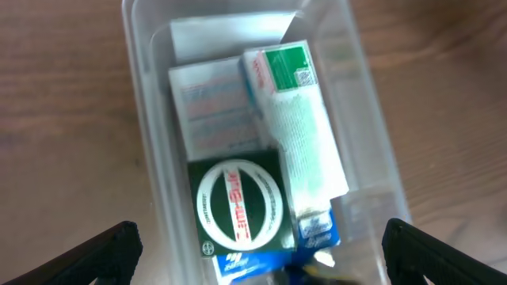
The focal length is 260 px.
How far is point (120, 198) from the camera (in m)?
0.205
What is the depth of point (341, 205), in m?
0.245
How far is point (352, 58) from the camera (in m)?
0.270
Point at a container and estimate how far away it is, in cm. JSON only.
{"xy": [182, 32], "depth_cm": 18.7}
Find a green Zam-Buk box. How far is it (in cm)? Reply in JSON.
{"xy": [243, 218], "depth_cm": 16.2}
